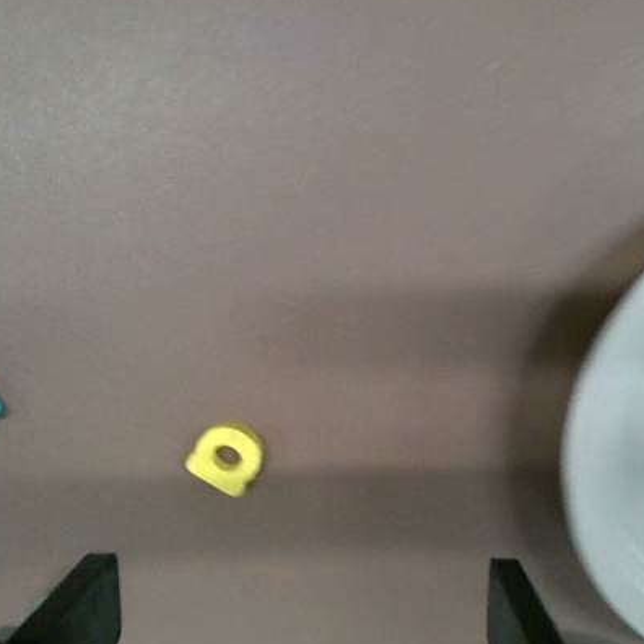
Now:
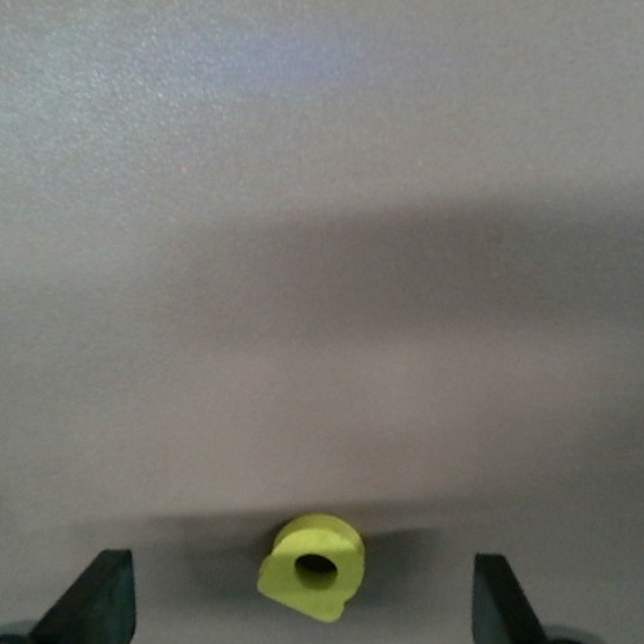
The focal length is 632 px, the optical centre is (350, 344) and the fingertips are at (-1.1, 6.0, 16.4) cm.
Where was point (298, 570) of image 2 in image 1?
[214, 455]
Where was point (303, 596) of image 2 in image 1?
[216, 474]
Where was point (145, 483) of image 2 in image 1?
[118, 388]
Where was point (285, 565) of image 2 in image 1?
[206, 451]
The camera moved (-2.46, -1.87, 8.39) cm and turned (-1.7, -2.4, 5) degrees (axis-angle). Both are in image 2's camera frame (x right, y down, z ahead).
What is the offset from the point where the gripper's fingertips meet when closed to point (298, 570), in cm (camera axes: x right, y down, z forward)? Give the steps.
In image 1: (214, 455)
Lens distortion: small
With the camera's turn undone = (214, 455) rotated by (1.7, 2.4, -5) degrees = (251, 445)
Shift in y = 445 − 570 = -125 px
Pixels from centre = 445 − 344 = 101 px
Depth = (focal length × move down − pixels from centre × move ahead) ÷ shift = (632 × (-1.87) − 101 × 8.39) ÷ (-125) = (-1181.84 − 847.39) ÷ (-125) = -2029.23 ÷ (-125) = 16.2 cm
Right of the camera = (x − centre x) × depth ÷ focal length = (298 − 350) × 16.2 ÷ 632 = -1.3 cm
Down from the camera = (y − centre y) × depth ÷ focal length = (570 − 344) × 16.2 ÷ 632 = 5.8 cm
From the fingertips = (right, down, depth) − fingertips = (-1.3, 5.8, 16.2) − (-1.1, 6.0, 16.4) = (-0.2, -0.2, -0.2) cm
Would the fingertips close on that exact spot? yes
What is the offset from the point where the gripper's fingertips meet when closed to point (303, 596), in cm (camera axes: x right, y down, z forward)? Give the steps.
In image 1: (216, 474)
Lens distortion: small
With the camera's turn undone = (216, 474) rotated by (1.7, 2.4, -5) degrees = (255, 464)
Shift in y = 464 − 596 = -132 px
Pixels from centre = 464 − 344 = 120 px
Depth = (focal length × move down − pixels from centre × move ahead) ÷ shift = (632 × (-1.87) − 120 × 8.39) ÷ (-132) = (-1181.84 − 1006.8) ÷ (-132) = -2188.64 ÷ (-132) = 16.6 cm
Right of the camera = (x − centre x) × depth ÷ focal length = (303 − 350) × 16.6 ÷ 632 = -1.2 cm
Down from the camera = (y − centre y) × depth ÷ focal length = (596 − 344) × 16.6 ÷ 632 = 6.6 cm
From the fingertips = (right, down, depth) − fingertips = (-1.2, 6.6, 16.6) − (-1.1, 6.0, 16.4) = (-0.1, 0.6, 0.2) cm
Would the fingertips close on that exact spot? yes
